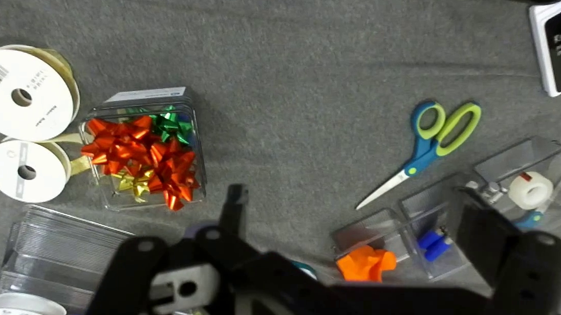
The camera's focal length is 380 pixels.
Query: what depth is the red bows at x=125, y=143 at
Tell me briefly.
Result: Maybe 13.0 inches.
Query: Judging by depth only, is point x=454, y=85 nearer to the viewer than the gold bow at x=134, y=184? (Y/N)
Result: N
Query: How much farther off is point x=27, y=38 than point x=120, y=279? Tell me briefly.
Result: 11.3 inches behind.
Query: When you look at this photo, can you tell me which of the two, point x=545, y=276 or the green bow at x=172, y=127, is positioned farther away from the camera that took it? Tell me briefly.
Result: It would be the green bow at x=172, y=127.
Query: Depth of point x=542, y=45 from the viewer? Tell me briefly.
Result: Depth: 17.1 inches.
Query: How far away from the viewer does point x=327, y=114 sit? Tell me briefly.
Result: Its depth is about 18.2 inches.
Query: Depth estimate for point x=154, y=273, please. Tell me briefly.
Result: Close to 3.8 inches.
